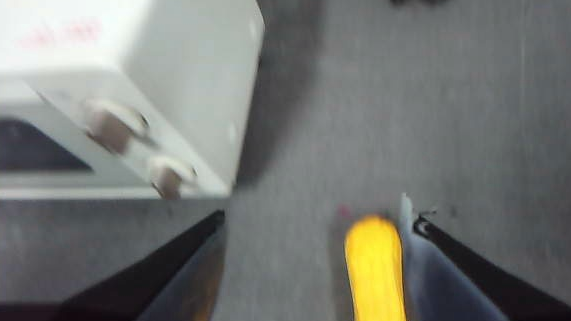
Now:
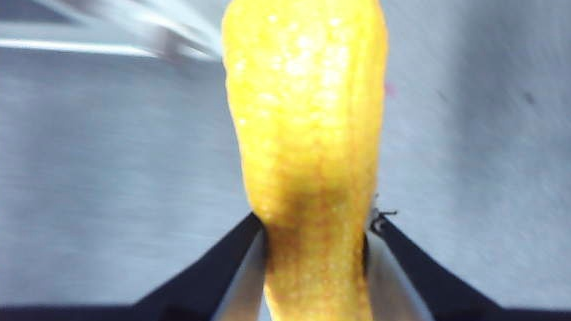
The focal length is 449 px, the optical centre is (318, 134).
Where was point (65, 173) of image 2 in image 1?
hidden
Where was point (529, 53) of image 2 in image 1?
[443, 175]
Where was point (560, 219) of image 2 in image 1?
hidden
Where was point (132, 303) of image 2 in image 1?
on the gripper
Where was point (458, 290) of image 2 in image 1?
on the gripper
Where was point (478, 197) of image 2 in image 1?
hidden
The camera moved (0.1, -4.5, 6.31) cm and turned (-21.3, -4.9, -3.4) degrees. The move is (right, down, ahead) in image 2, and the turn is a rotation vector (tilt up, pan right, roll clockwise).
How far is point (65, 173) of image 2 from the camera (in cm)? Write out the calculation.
Same point in image 1: hidden, so can't triangulate
Depth by eye: about 37.1 cm
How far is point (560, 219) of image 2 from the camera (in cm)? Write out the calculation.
Same point in image 1: hidden, so can't triangulate
Depth by eye: about 28.3 cm
